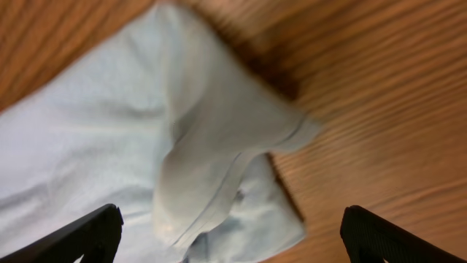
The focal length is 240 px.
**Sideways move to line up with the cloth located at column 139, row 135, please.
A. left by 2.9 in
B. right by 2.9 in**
A.

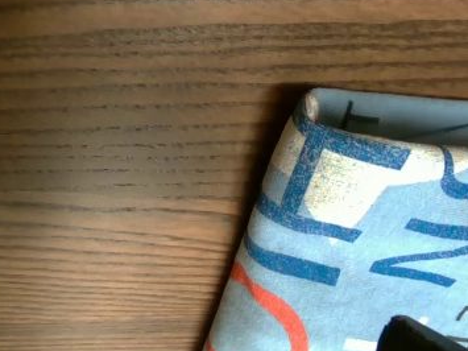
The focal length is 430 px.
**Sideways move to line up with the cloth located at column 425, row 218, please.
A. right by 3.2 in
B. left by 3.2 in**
A.

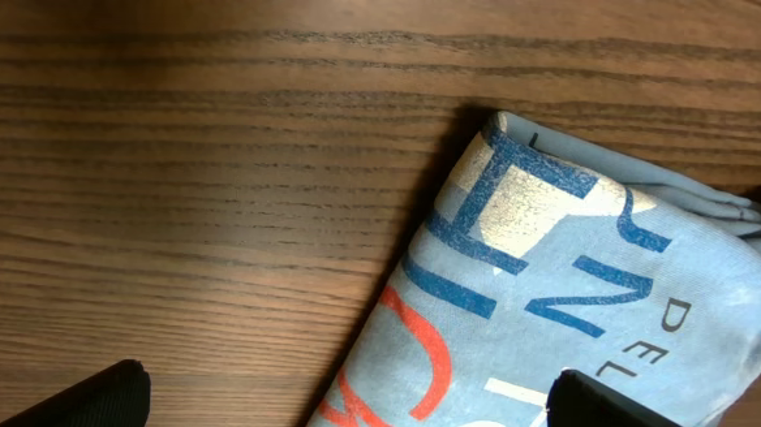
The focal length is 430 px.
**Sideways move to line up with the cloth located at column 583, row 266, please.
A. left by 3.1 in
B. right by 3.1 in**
B.

